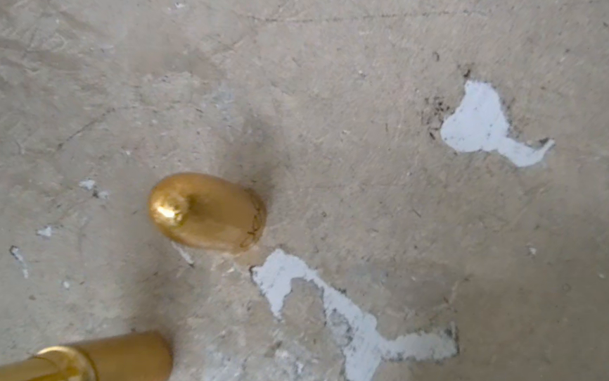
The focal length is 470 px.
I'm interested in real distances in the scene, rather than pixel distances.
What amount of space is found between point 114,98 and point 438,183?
112mm

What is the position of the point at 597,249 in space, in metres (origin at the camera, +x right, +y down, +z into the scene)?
(0.080, 0.015, 0.120)

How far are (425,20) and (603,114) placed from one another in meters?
0.059

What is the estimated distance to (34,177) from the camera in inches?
6.91

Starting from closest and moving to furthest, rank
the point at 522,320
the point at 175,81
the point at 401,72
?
the point at 522,320 < the point at 401,72 < the point at 175,81

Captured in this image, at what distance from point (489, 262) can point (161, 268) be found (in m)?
0.101

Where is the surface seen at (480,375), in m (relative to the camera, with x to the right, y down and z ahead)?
(0.049, 0.047, 0.124)

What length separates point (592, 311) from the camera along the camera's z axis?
0.118 metres

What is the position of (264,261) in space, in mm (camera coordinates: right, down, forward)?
(-11, 20, 147)

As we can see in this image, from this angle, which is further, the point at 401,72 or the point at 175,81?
the point at 175,81

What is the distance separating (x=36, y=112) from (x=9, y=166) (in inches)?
0.77

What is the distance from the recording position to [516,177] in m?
0.129

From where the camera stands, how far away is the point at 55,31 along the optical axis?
0.599ft

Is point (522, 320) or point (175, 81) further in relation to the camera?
point (175, 81)

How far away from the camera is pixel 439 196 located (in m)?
0.134

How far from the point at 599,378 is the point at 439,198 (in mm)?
61

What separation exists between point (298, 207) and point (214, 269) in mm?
32

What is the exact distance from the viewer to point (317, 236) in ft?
0.471

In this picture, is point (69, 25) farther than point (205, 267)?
Yes

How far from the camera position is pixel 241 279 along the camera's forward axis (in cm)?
14.9

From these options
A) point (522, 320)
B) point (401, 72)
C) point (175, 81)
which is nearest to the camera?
point (522, 320)

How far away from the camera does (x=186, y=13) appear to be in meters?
0.168

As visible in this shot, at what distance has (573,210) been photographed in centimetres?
12.3
